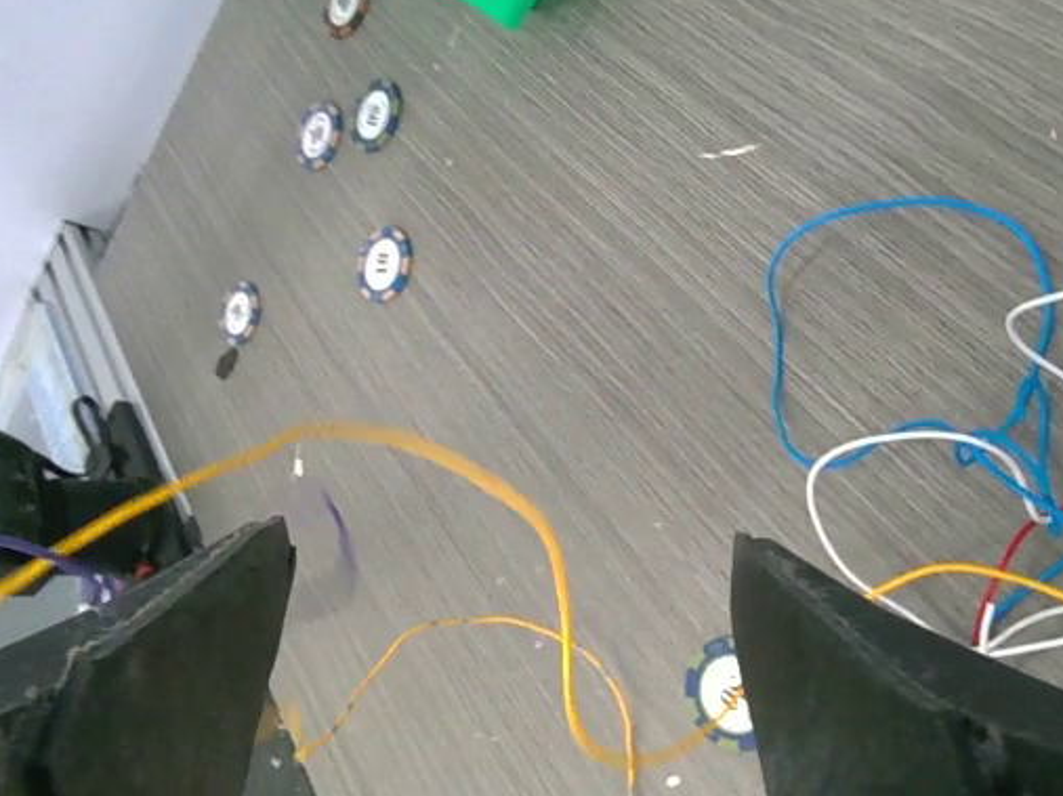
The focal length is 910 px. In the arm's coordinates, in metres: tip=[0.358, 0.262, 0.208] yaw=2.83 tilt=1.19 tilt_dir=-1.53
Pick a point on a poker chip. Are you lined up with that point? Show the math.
Poker chip: at (713, 675)
Going straight down, the gripper lands at: (894, 579)
Gap right in the picture ≈ -0.066 m
Gap up in the picture ≈ -0.033 m
Picture right, in the arm's axes = (cos(yaw), sin(yaw)) = (cos(2.83), sin(2.83)) = (-0.952, 0.307)
Picture up, in the arm's axes = (-sin(yaw), cos(yaw)) = (-0.307, -0.952)
Move = gap right × picture right + gap up × picture up = -0.066 × (-0.952, 0.307) + (-0.033) × (-0.307, -0.952) = (0.073, 0.011) m
Target = tip + move = (0.358, 0.262) + (0.073, 0.011) = (0.431, 0.273) m
Distance to move = √(0.073² + 0.011²) = 0.074 m
Lined up (within 0.02 m)? 0.074 ≥ 0.02, so no
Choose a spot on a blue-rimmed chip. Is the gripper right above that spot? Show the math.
Blue-rimmed chip: at (318, 137)
Going straight down, the gripper lands at: (894, 579)
Gap right in the picture ≈ -0.311 m
Gap up in the picture ≈ 0.261 m
Picture right, in the arm's axes = (cos(yaw), sin(yaw)) = (cos(2.83), sin(2.83)) = (-0.952, 0.307)
Picture up, in the arm's axes = (-sin(yaw), cos(yaw)) = (-0.307, -0.952)
Move = gap right × picture right + gap up × picture up = -0.311 × (-0.952, 0.307) + 0.261 × (-0.307, -0.952) = (0.216, -0.344) m
Target = tip + move = (0.358, 0.262) + (0.216, -0.344) = (0.574, -0.082) m
Distance to move = √(0.216² + (-0.344)²) = 0.406 m
Lined up (within 0.02 m)? 0.406 ≥ 0.02, so no
